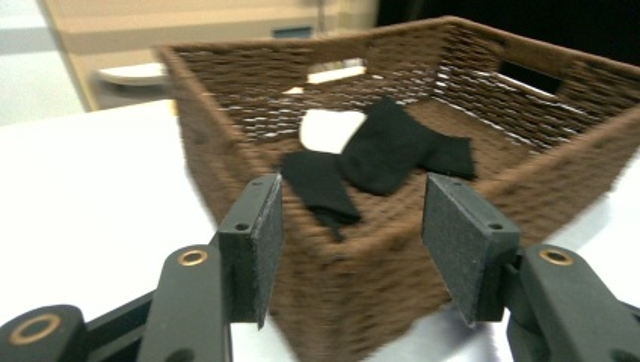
Check if the point at (566, 128) is closer to camera than the point at (470, 124).
Answer:
yes
The white cloth @ (325, 127) is how far from the black socks @ (378, 156)? Tell me briefly.
Answer:
I'd say 0.075 metres.
How far do you reckon the point at (470, 124) is from the point at (193, 165)? Tell me briefly.
Answer:
I'd say 0.358 metres.
depth of the white cloth @ (325, 127)
Tell me briefly.
Answer:
It's roughly 0.379 metres from the lens.
What distance separates the point at (215, 79) from the point at (200, 150)? Tell me briefly.
Answer:
About 0.099 metres apart.
what is distance of the black socks @ (378, 156) to the camera
Tell me briefly.
Answer:
Roughly 0.340 metres.
